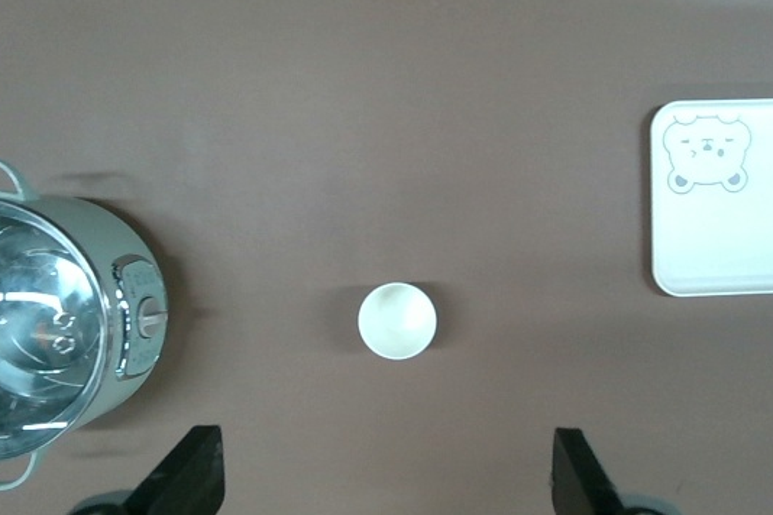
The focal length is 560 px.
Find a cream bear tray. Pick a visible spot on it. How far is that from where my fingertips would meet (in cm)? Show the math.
Where the fingertips would meet: at (387, 458), depth ≈ 16.4 cm
Cream bear tray: at (763, 185), depth ≈ 64.1 cm
Forward = object depth - fingertip depth = 64.1 - 16.4 = 47.7 cm
Right of the fingertips ≈ 40.2 cm
Down from the fingertips ≈ -13.2 cm
Total distance = sqrt(forward^2 + right^2 + down^2) = sqrt(47.7^2 + 40.2^2 + (-13.2)^2) = 63.8 cm
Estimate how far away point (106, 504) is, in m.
0.111
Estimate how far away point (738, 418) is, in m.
0.654
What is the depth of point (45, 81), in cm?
62.6
